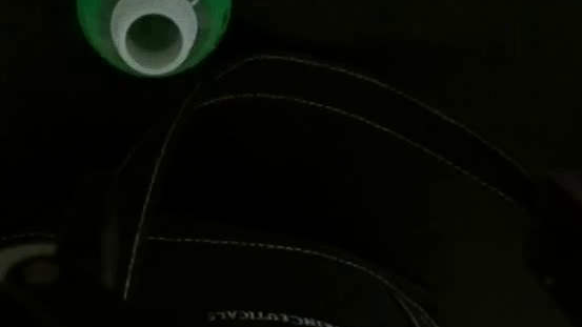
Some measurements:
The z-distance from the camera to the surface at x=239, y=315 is 0.406 metres.
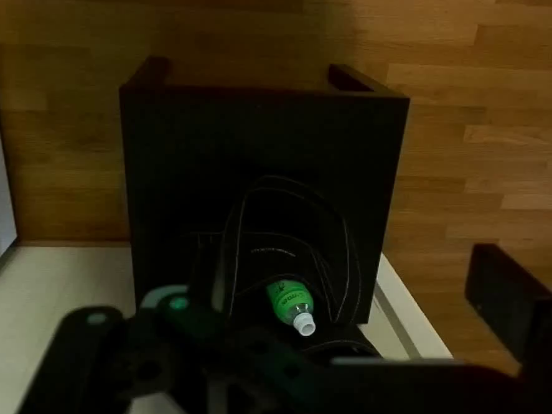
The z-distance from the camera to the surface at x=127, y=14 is 1.163 metres.
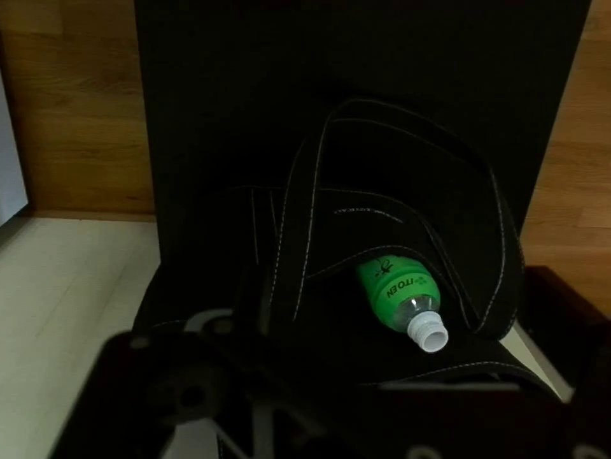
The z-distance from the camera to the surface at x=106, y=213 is 1.157 metres.
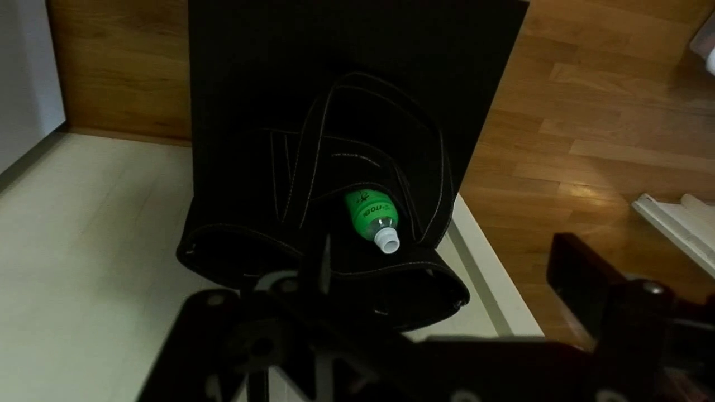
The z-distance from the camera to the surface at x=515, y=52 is 1.182 metres.
